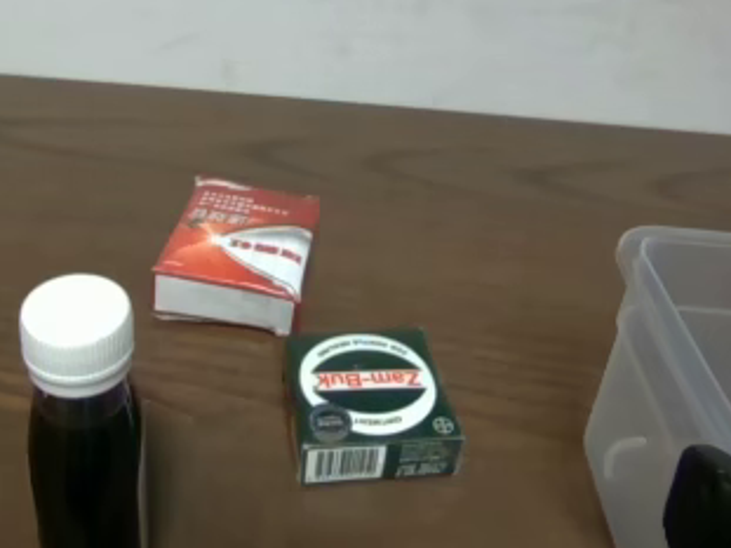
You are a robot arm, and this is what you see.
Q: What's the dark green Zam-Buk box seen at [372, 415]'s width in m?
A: 0.062
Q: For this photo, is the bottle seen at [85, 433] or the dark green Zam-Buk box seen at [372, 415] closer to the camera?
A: bottle
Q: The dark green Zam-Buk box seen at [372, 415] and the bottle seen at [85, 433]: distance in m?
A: 0.125
